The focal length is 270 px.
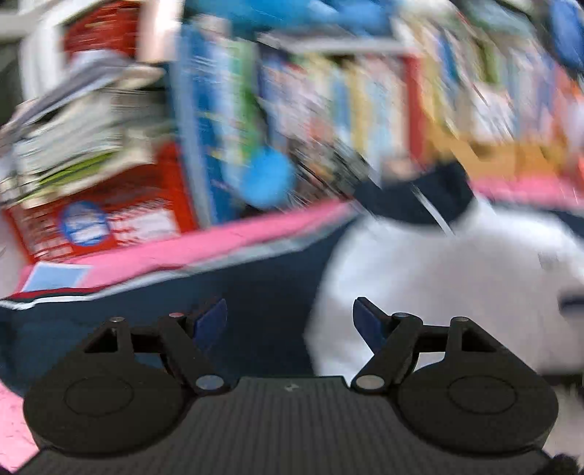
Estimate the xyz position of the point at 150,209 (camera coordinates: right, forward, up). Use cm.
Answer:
(-18.6, 32.4, 3.5)

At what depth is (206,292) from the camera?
0.801 feet

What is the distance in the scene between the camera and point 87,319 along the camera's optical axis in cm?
22.6

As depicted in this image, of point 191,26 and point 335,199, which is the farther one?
point 335,199

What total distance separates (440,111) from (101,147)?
511mm

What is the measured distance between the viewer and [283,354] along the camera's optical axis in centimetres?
17.8

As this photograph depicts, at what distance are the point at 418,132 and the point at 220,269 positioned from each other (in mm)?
336

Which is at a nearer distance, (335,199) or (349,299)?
(349,299)

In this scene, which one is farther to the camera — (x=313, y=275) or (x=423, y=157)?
(x=423, y=157)

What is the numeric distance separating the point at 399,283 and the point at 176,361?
20.1 centimetres

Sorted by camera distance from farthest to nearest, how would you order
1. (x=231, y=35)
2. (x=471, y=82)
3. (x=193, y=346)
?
(x=471, y=82)
(x=231, y=35)
(x=193, y=346)

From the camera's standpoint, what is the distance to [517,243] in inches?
9.34

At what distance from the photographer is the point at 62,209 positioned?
29.7cm

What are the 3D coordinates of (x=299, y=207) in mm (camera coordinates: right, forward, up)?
(10, 381, 40)

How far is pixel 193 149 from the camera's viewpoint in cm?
30.7

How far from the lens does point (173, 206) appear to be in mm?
327

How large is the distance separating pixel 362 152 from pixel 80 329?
0.44m

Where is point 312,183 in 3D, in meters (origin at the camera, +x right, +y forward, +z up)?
(0.029, 0.384, 0.075)

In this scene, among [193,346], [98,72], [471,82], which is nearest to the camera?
[193,346]

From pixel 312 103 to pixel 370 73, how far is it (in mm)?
101

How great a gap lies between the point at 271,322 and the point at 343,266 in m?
0.09

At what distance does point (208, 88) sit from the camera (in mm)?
281

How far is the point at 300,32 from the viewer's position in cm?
28.9
